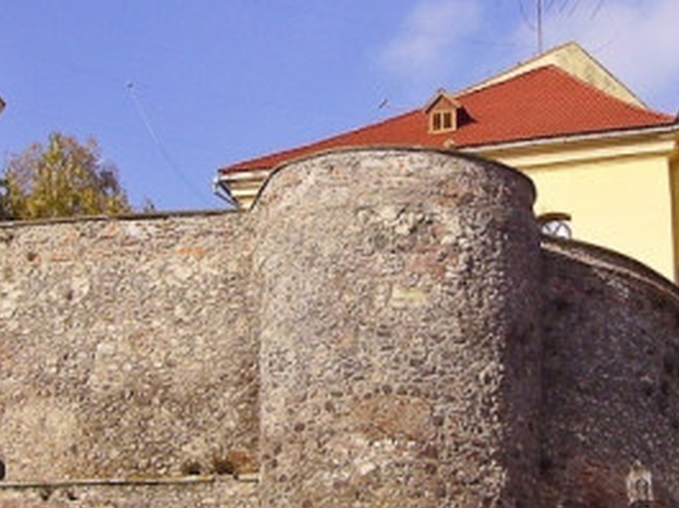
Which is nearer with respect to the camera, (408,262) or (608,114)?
(408,262)

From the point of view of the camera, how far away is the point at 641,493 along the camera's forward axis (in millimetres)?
16020

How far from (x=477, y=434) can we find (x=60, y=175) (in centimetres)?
2238

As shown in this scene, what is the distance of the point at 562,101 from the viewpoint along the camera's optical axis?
32.5m

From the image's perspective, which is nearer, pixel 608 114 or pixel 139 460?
pixel 139 460

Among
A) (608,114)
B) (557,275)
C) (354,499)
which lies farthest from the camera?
(608,114)

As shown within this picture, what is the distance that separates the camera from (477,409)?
863 inches

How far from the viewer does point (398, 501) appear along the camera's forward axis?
21114mm

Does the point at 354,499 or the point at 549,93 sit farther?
the point at 549,93

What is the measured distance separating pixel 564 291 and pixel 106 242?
6.74 metres

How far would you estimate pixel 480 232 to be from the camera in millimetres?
22897

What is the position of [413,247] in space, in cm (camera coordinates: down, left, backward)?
(-8, -96, -2253)

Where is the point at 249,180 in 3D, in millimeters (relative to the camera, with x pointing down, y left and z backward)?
(-1331, 1626, -31871)

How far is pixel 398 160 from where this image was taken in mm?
23006

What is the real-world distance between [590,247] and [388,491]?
253 inches

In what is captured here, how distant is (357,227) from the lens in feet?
74.5

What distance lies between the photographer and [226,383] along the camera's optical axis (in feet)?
80.0

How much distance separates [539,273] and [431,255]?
2350 millimetres

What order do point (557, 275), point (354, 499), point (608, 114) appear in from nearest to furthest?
point (354, 499)
point (557, 275)
point (608, 114)

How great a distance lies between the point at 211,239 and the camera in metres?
25.3

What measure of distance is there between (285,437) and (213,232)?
429 centimetres

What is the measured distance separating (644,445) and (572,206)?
6.42m

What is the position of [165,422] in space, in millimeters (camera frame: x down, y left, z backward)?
(2314, 2400, -24448)
